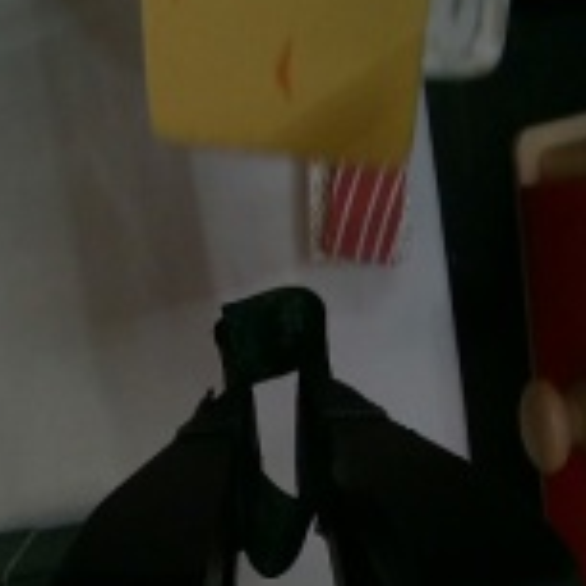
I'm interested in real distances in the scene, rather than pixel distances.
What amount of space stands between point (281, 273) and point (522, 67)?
0.111 metres

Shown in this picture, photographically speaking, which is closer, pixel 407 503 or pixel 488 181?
pixel 407 503

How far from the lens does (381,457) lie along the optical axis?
10.0 centimetres

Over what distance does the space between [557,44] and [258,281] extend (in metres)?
0.134

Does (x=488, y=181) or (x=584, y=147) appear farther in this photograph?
(x=488, y=181)

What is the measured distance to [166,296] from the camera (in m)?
0.240

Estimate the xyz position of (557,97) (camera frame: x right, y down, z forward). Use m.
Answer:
(0.102, -0.057, 0.243)

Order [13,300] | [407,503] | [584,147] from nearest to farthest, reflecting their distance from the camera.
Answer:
[407,503] → [584,147] → [13,300]

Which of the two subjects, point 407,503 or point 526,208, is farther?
point 526,208

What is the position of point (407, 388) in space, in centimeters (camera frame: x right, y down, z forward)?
(4.6, 2.9, 24.8)

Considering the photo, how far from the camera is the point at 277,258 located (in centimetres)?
24.1

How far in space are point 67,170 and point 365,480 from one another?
0.182m

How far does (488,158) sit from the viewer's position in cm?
24.4

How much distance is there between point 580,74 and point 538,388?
0.341ft

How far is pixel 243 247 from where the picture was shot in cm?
24.0

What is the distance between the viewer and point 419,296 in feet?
0.804

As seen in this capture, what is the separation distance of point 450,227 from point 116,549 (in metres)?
0.194

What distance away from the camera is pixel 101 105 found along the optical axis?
9.19 inches

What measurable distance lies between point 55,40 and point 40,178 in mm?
40

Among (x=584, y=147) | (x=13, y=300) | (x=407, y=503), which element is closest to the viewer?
(x=407, y=503)

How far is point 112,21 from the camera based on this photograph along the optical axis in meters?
0.231

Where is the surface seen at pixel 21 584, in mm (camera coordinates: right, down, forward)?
(-101, 81, 212)

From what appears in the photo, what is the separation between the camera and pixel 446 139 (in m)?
0.242
